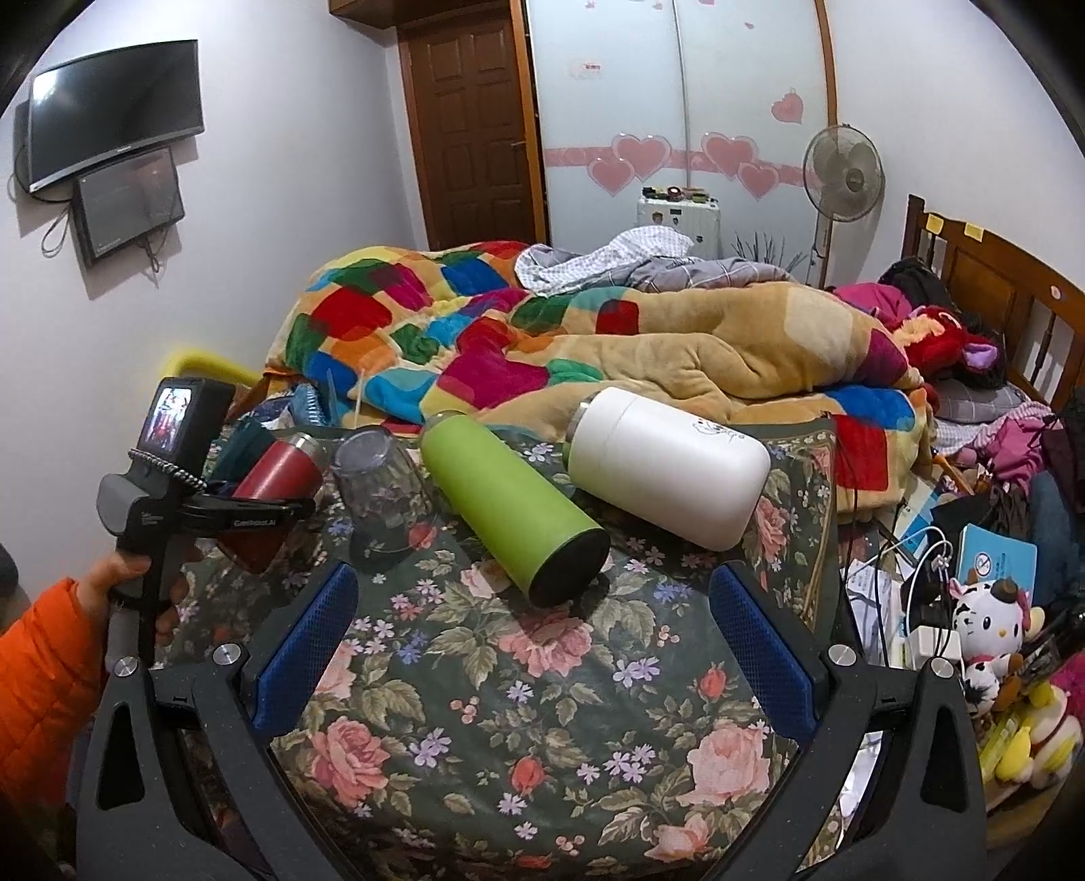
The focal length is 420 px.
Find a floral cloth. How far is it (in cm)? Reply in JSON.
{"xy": [476, 732], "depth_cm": 21.1}
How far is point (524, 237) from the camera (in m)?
2.573
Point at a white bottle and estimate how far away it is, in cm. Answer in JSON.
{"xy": [691, 475], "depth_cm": 25.1}
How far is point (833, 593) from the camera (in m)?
0.339
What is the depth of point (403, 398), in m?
0.651
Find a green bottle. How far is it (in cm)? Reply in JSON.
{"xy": [551, 549], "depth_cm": 23.6}
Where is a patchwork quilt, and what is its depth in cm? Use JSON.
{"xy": [401, 335], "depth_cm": 80.3}
